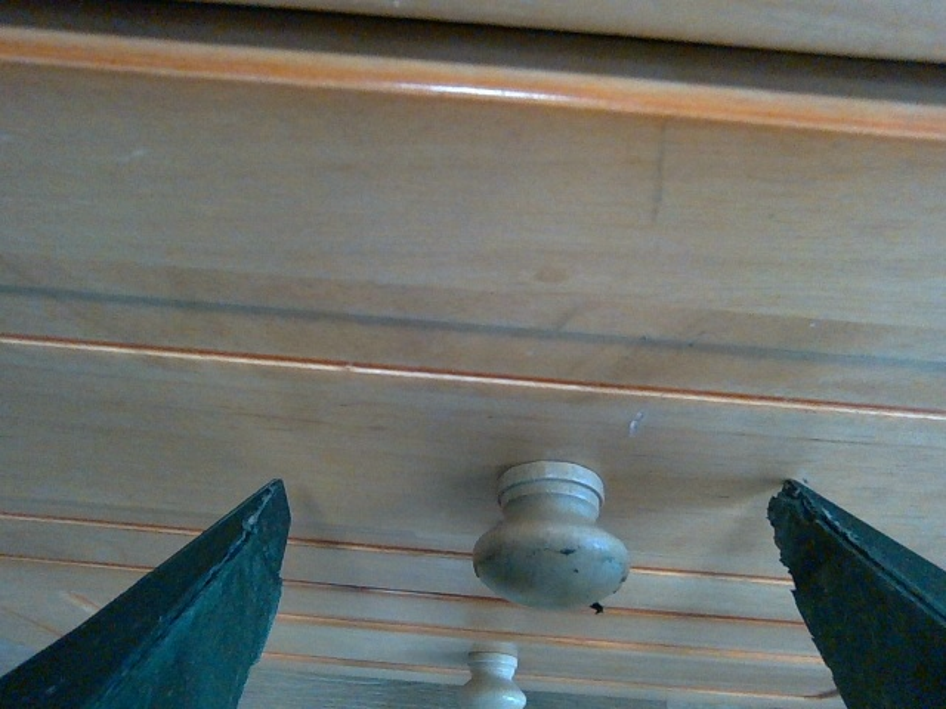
Operator: Using the camera on my hand, how far up or down is the drawer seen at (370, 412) from where I point in cm? Answer in JSON. Use signs: + is down.
Robot: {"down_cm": -2.0}
Operator: Which way, and how far, should the hand shift sideways to be centered on the round knob in cm? Answer in JSON. Use signs: + is right.
Robot: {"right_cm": 0.3}
Operator: how much left or right till im lined up with the drawer
Answer in cm. Answer in JSON. Positive means right.
Robot: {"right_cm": -2.3}
